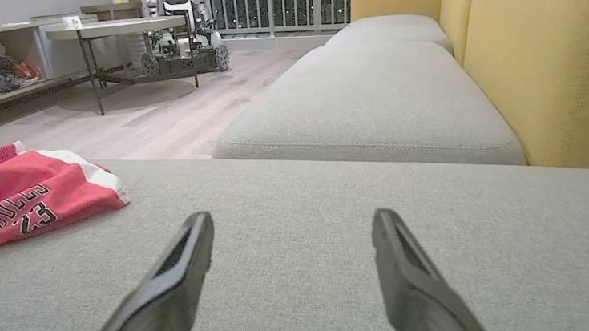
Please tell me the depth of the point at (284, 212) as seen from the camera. 38.9 cm
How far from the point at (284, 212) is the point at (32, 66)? 279.0 cm
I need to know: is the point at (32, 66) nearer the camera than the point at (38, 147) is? No
